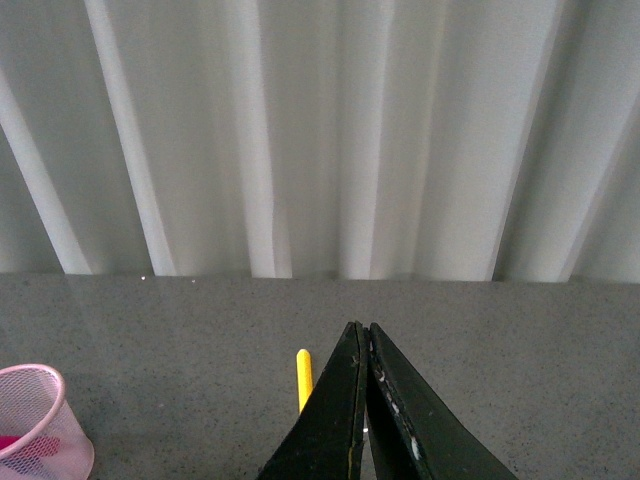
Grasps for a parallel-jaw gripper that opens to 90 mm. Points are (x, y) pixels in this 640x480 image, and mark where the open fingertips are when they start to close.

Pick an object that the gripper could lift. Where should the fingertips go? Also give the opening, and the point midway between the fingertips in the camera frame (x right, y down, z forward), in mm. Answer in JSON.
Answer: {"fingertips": [[289, 369], [320, 368]], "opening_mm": 36, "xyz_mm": [-18, 144, 462]}

